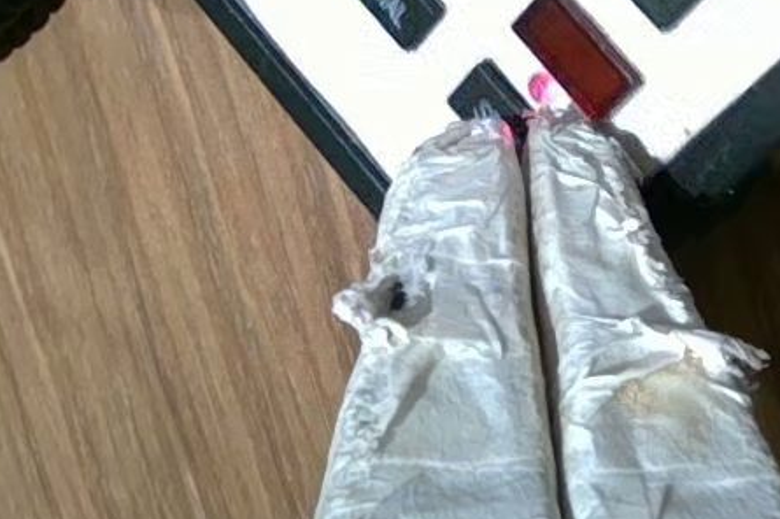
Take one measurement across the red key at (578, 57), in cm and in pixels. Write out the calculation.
Actual span ≈ 1.5 cm
Endpoints: (532, 3), (620, 105)
Span in pixels = √((620 - 532)² + (105 - 3)²) = 135 px
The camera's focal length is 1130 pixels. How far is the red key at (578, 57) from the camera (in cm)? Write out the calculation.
Distance = focal length · actual span / span in pixels = 1130 · 1.5 / 135 = 12.6 cm
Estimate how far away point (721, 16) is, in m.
0.114
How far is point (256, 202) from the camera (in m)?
0.194
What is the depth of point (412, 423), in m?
0.084
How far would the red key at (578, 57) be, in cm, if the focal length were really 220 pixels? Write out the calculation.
Distance = focal length · actual span / span in pixels = 220 · 1.5 / 135 = 2.4 cm
